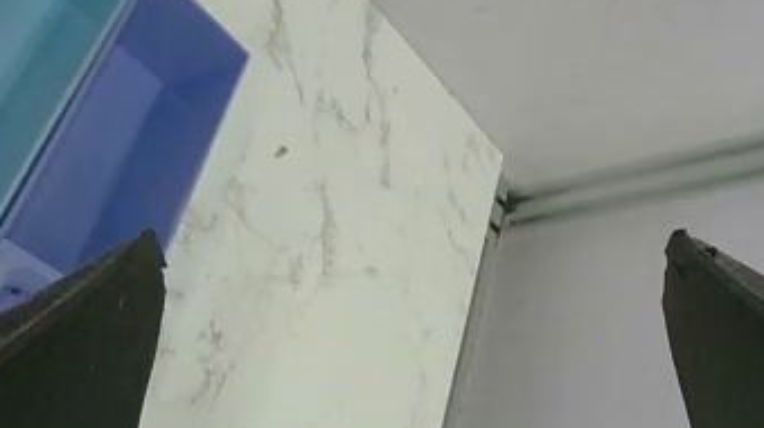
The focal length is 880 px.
**In this picture, the purple-blue bin at (122, 143) is left of the gripper or right?**
left

**Distance from the jaw tips to the purple-blue bin at (122, 143) along the approach axis? [inches]**
approx. 9.0 inches

